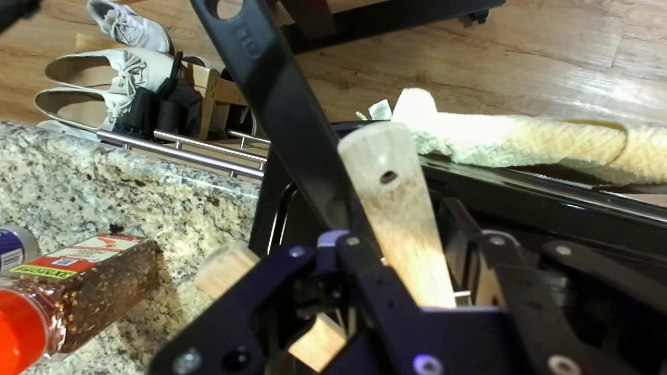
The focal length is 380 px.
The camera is 33.1 centimetres above the counter.
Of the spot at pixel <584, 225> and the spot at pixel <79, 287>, the spot at pixel <79, 287> is higher.
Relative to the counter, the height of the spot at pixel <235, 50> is 15.9 centimetres.
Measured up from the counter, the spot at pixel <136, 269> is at 3.2 centimetres.
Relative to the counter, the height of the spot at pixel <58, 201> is 0.0 centimetres.
